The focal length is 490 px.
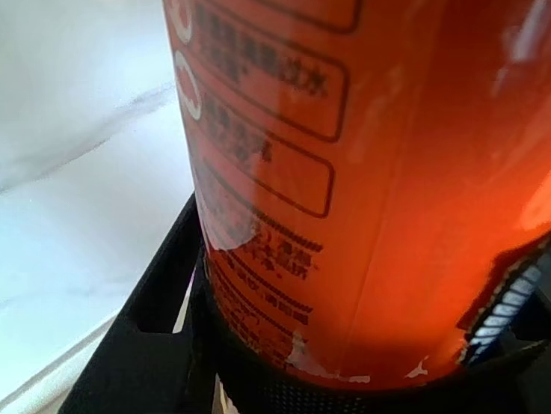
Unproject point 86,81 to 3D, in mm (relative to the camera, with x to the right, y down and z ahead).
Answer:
(-163, -108, 426)

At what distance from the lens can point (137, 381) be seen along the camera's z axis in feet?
0.223

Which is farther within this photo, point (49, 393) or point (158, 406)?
point (49, 393)

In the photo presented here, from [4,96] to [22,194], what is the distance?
94 mm

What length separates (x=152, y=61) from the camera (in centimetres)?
45.1

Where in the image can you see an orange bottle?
(401,161)

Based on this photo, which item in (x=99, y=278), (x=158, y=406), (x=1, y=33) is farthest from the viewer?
(x=99, y=278)

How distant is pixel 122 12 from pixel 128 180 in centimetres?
16.6

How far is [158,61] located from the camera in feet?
1.490

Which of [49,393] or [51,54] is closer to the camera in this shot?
[51,54]

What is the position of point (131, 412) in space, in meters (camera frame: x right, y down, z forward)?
(-0.019, 0.027, 0.064)

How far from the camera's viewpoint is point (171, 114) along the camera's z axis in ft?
1.608

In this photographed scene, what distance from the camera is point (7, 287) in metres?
0.485

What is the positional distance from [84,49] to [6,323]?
294 millimetres

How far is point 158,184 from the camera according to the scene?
0.529 meters

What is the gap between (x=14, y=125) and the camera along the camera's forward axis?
1.342 feet

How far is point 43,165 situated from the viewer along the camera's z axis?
44.2 centimetres
